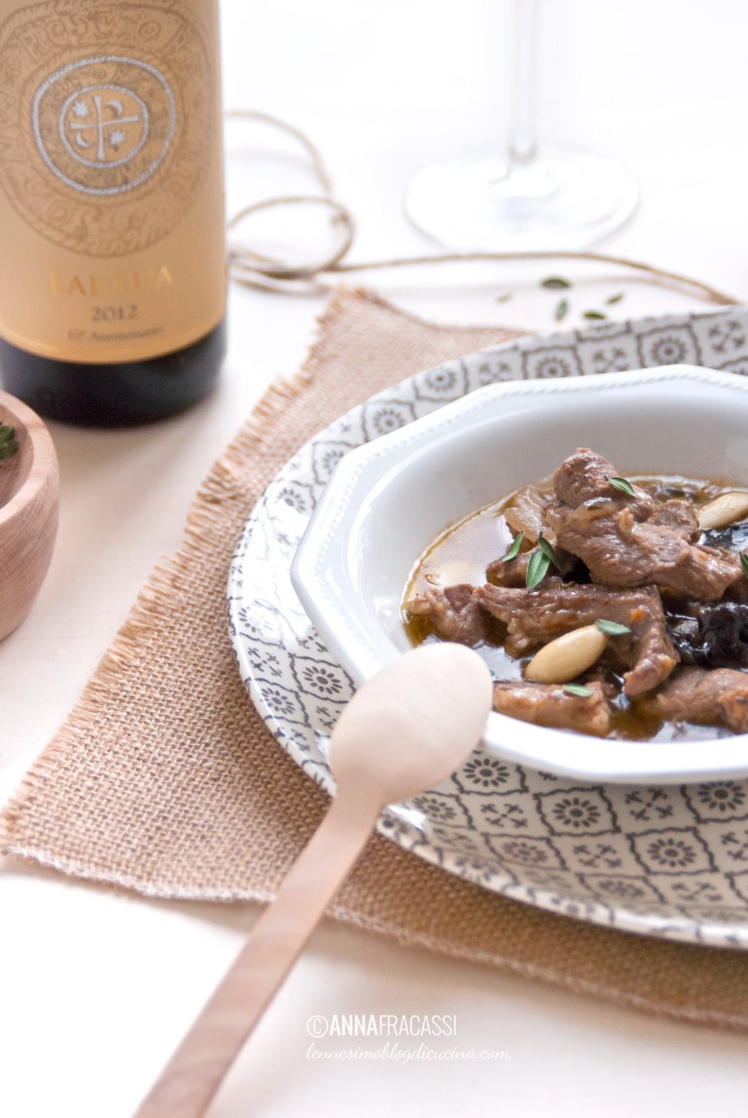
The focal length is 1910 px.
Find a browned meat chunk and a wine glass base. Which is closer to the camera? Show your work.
Browned meat chunk: at (586, 609), depth ≈ 47.6 cm
Wine glass base: at (521, 202), depth ≈ 71.5 cm
Depths: 47.6 < 71.5
Closer to the camera: browned meat chunk
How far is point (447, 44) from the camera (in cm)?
84.6
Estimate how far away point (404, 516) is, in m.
0.50
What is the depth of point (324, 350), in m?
0.62
